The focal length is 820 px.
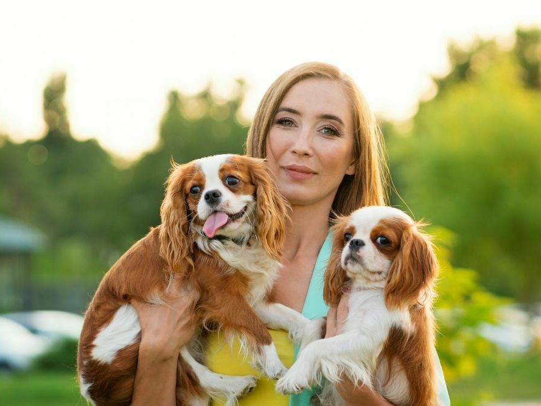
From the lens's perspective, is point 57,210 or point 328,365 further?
point 57,210

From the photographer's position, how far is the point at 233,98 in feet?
141

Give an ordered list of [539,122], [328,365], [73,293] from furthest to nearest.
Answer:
[73,293], [539,122], [328,365]

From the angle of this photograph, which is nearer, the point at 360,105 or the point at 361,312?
the point at 361,312

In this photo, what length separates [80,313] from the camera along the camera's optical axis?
37185 mm

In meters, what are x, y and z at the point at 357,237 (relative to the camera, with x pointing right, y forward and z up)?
(0.40, 3.75, -0.16)

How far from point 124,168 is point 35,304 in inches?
325

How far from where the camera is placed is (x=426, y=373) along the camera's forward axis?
3.70 metres

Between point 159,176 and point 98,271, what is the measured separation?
11.5 m

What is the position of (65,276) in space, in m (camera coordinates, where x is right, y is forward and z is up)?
(-11.29, 45.29, -4.05)

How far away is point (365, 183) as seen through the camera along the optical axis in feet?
14.5

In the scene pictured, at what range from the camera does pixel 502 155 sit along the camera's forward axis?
79.5 feet

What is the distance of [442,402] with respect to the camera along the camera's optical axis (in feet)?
12.4

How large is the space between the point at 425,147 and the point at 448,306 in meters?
17.6

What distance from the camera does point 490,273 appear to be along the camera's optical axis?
84.7 feet

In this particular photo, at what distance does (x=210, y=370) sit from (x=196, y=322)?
0.76 feet

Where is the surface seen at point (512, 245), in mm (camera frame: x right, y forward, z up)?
(7133, 24242, -1240)

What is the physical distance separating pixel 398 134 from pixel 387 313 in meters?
24.4

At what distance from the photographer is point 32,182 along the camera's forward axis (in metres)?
53.4

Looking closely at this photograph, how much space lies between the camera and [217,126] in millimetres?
38759

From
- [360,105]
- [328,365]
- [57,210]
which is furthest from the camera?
[57,210]

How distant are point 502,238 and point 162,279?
70.2 ft
